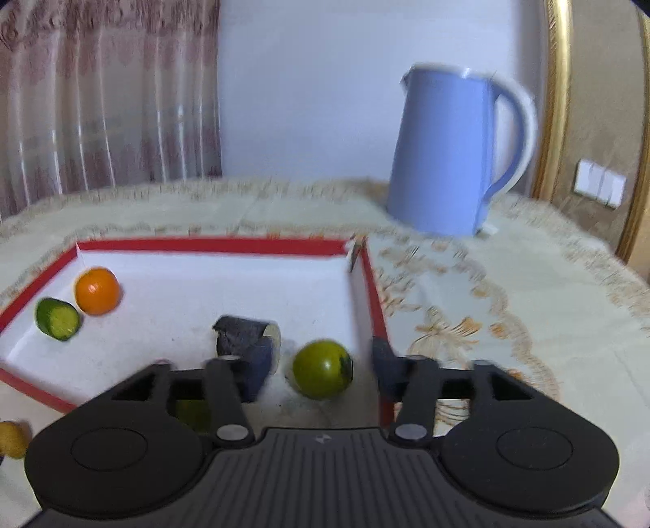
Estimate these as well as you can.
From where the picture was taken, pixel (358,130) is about 968 mm away.
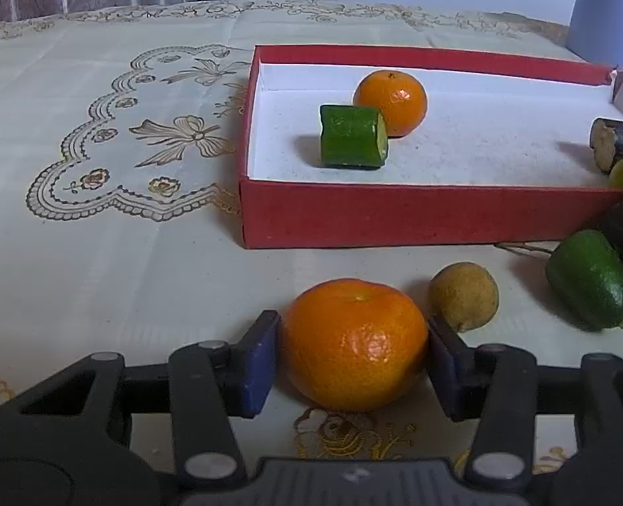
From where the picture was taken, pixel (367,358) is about 126 mm away.
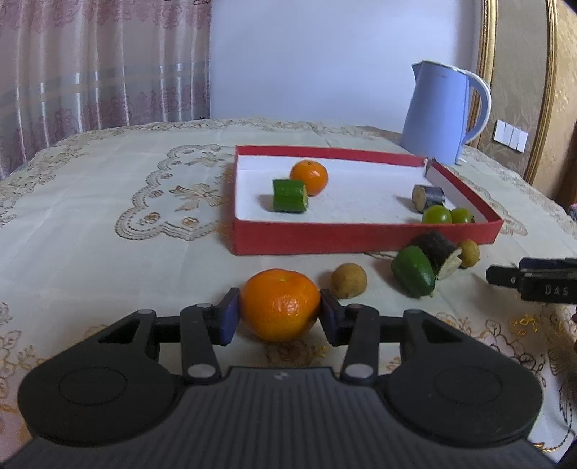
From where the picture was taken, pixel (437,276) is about 204 mm away.
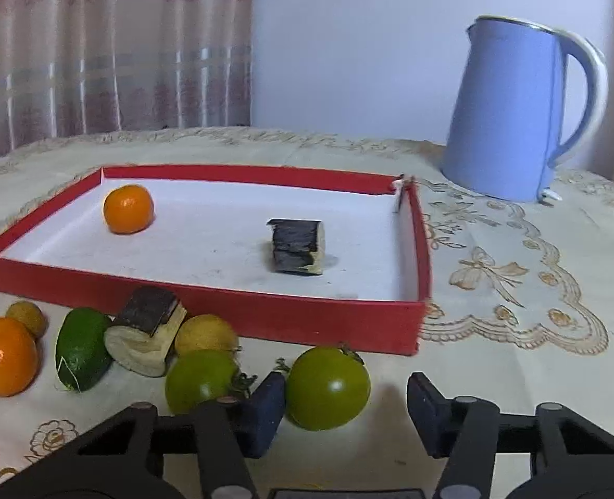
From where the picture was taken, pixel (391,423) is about 157 mm away.
